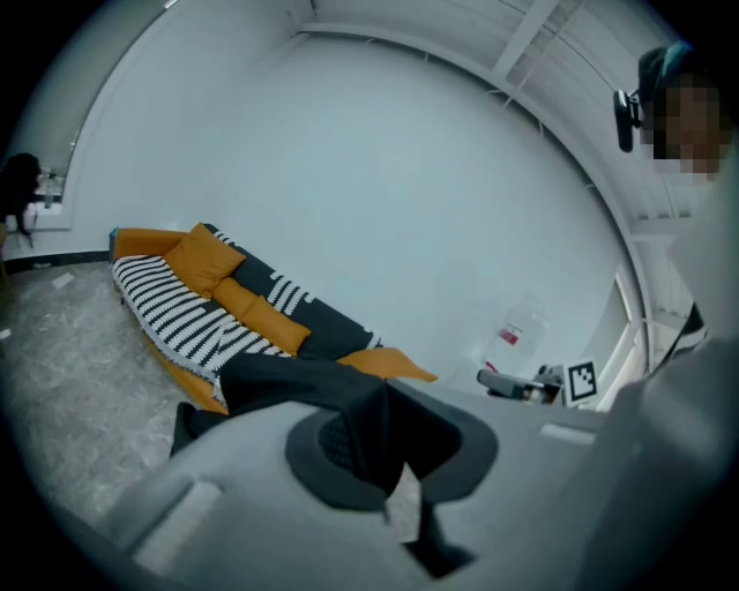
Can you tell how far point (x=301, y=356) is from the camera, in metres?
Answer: I'd say 0.908 metres.
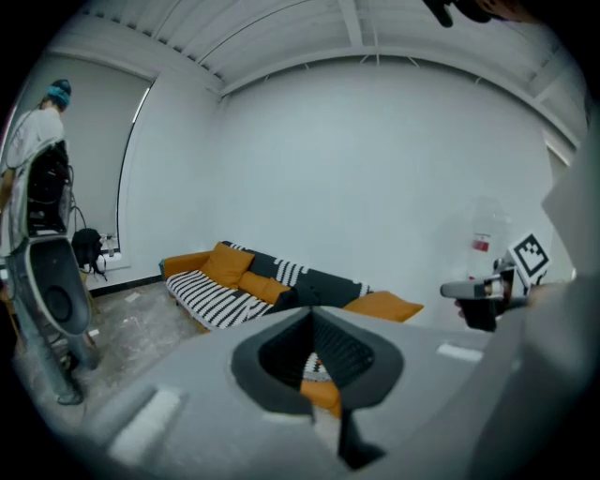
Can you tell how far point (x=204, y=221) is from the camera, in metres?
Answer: I'd say 1.665 metres.
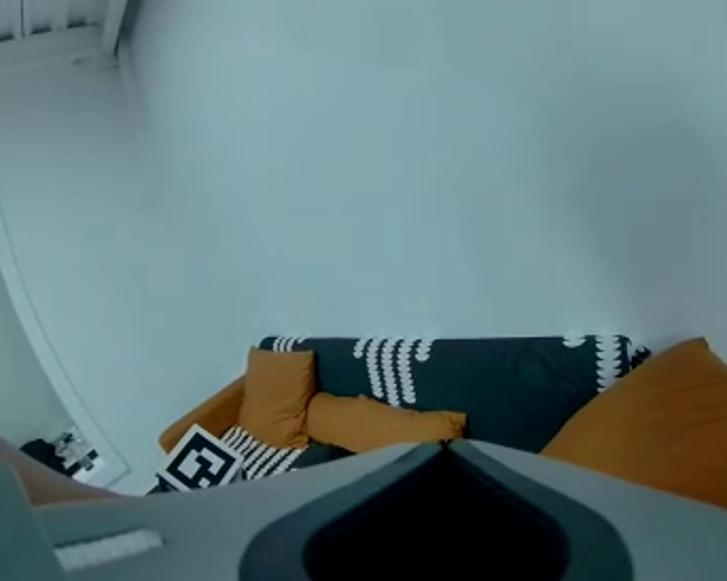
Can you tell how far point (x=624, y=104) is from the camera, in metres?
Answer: I'd say 0.346 metres.
